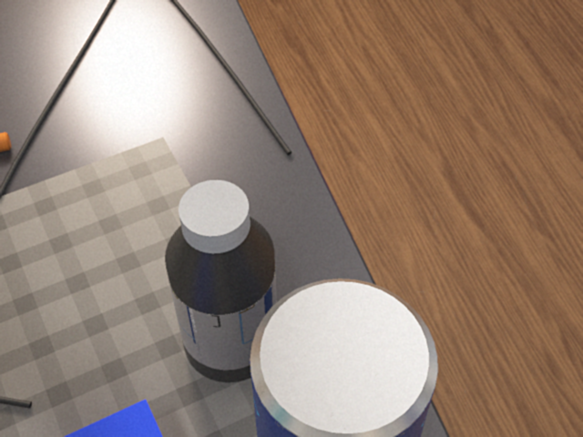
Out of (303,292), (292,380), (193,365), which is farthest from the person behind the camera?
(193,365)

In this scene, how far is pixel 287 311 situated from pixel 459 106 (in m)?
1.157

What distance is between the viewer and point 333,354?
1.122ft

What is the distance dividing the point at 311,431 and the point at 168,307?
0.177 m

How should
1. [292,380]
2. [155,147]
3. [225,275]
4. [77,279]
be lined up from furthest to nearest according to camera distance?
[155,147] > [77,279] > [225,275] > [292,380]

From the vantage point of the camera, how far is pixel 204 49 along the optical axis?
603 mm

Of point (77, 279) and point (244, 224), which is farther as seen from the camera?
point (77, 279)

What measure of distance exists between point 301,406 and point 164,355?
0.153 meters

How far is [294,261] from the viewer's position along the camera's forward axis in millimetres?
499

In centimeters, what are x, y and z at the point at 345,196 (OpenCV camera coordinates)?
(8.3, -3.4, 134.5)

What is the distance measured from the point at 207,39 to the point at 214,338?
0.261m

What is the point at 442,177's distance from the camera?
1364 mm

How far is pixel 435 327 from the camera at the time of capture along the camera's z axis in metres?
1.209

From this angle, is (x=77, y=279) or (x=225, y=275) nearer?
(x=225, y=275)

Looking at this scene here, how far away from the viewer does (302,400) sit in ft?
1.086

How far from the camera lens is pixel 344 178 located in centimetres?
136.5

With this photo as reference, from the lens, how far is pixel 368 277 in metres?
0.493

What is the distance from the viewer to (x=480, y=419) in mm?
1129

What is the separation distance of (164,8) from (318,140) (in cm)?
79.5

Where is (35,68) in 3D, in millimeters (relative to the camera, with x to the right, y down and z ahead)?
(-174, -102, 593)

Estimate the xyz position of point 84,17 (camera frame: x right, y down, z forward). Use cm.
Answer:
(-14.8, -14.3, 62.3)

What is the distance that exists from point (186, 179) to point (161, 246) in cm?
5.0
